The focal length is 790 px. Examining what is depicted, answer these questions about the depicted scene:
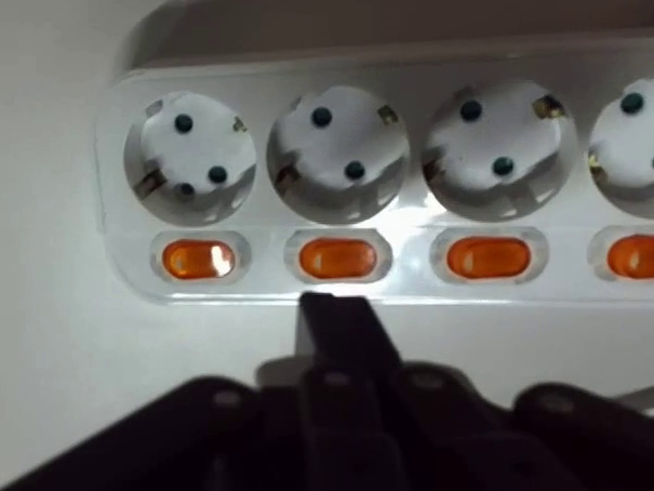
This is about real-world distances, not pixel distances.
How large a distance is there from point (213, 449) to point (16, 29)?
0.19 metres

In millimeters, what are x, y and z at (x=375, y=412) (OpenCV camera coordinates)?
(7, 25, 121)

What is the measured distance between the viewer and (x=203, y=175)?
246mm

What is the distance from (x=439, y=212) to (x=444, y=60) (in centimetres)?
4.2

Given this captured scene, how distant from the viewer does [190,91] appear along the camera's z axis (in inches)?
8.67

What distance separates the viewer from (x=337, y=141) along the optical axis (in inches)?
9.49

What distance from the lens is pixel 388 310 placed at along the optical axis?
0.29m

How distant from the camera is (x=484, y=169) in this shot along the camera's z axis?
9.49 inches

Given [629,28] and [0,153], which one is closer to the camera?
[629,28]

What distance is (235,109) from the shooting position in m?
0.22

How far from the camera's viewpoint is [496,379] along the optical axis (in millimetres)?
294

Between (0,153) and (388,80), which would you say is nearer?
(388,80)

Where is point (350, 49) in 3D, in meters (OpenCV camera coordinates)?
(0.006, -0.058, 0.241)

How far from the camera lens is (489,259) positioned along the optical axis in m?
0.23

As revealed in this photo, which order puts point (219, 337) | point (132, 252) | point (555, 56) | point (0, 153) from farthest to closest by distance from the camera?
point (219, 337) > point (0, 153) > point (132, 252) > point (555, 56)

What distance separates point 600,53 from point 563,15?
0.04 m

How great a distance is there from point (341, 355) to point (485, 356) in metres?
0.16

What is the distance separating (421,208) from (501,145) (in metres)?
0.03

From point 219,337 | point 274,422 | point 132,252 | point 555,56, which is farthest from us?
point 219,337

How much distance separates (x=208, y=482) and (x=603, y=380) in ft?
0.69

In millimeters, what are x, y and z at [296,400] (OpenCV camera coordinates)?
(-5, 25, 130)

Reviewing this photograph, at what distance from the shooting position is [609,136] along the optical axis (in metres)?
0.24

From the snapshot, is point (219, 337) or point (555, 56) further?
point (219, 337)
